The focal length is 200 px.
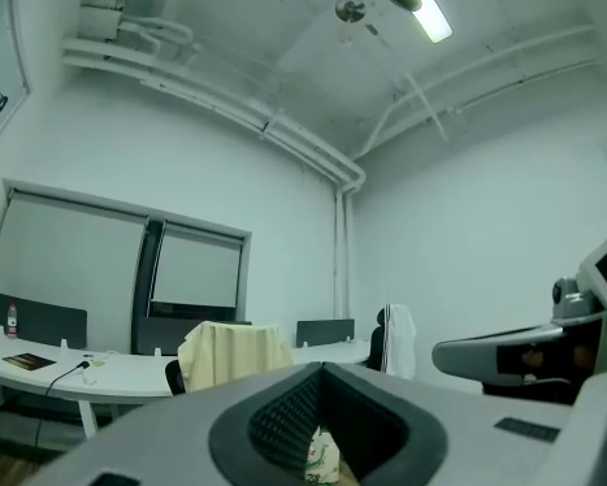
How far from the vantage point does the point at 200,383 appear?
1.653 ft

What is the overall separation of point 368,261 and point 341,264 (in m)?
0.334

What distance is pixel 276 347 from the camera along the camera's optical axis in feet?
2.177

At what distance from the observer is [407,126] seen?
2.126m

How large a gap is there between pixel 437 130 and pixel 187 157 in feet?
8.906

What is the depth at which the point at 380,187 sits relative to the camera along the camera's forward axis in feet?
7.949

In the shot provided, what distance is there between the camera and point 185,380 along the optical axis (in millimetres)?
521

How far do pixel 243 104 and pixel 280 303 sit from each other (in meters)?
1.907

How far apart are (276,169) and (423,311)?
210.1cm

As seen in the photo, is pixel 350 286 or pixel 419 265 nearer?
pixel 419 265

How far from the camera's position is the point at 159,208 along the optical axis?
1.302 m

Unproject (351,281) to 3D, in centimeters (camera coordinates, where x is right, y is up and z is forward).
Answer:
(57.3, -45.5, 226.2)

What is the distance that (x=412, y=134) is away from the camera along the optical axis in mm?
2237

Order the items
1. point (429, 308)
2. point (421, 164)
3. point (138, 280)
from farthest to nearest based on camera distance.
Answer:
1. point (421, 164)
2. point (429, 308)
3. point (138, 280)

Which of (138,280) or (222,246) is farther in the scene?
(222,246)

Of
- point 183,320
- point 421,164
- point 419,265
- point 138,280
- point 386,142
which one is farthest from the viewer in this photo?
point 386,142

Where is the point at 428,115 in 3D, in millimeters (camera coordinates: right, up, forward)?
(1429, 1575, 1892)

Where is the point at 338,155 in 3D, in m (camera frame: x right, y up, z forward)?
(0.373, 0.977, 2.085)

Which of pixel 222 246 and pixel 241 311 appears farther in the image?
pixel 222 246

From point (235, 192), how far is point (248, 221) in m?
0.285

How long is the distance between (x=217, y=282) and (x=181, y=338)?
577 mm

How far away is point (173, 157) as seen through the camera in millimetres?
1447

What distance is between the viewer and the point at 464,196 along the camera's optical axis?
160.0cm
